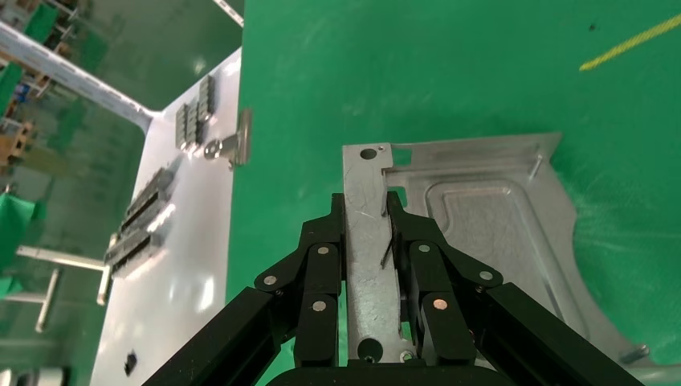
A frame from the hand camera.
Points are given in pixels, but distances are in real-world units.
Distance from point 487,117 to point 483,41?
0.075 m
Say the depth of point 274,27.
0.459 m
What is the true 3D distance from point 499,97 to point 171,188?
0.609 m
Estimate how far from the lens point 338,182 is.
0.305 m
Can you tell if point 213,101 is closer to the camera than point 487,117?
No
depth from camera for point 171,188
0.672 m
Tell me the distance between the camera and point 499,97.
0.263 m
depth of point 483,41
0.289 m
